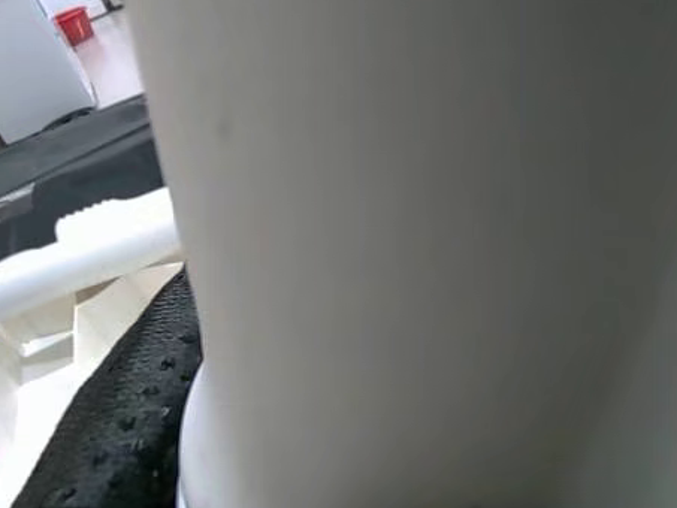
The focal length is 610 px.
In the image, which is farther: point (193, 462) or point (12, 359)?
point (12, 359)

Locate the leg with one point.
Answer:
(453,153)

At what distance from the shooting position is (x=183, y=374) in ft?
0.231

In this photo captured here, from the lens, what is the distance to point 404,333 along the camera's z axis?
0.054 meters

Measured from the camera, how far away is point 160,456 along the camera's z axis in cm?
6.7

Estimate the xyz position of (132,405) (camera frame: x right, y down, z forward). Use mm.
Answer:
(-22, 16, 67)

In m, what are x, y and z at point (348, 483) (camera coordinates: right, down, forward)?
(0.001, 0.023, 0.063)

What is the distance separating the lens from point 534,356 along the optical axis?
0.055m

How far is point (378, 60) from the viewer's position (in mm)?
43

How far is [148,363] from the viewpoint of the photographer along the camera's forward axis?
0.228ft

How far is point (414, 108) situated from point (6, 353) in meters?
0.306

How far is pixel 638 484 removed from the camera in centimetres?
6.3

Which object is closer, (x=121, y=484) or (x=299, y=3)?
(x=299, y=3)

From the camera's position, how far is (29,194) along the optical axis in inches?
19.68

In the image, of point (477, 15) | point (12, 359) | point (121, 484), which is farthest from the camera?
point (12, 359)

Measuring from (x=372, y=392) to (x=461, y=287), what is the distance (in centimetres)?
1.4

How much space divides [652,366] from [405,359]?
0.98 inches

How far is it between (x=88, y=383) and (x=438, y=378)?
38 millimetres
